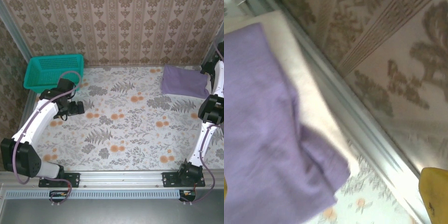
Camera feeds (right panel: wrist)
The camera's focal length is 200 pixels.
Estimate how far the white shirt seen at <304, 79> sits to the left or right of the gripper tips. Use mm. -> 18 to the left
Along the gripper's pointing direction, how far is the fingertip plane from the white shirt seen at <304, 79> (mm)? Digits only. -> 138
